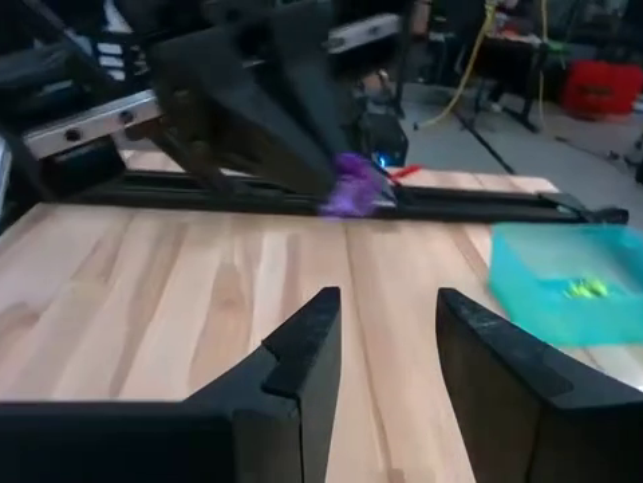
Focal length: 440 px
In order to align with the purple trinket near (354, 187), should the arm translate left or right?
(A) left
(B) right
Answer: (A) left
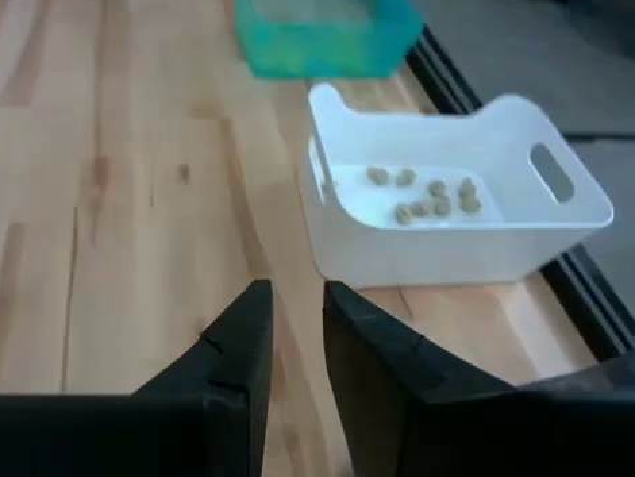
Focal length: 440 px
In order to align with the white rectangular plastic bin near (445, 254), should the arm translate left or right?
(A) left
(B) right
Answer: (B) right
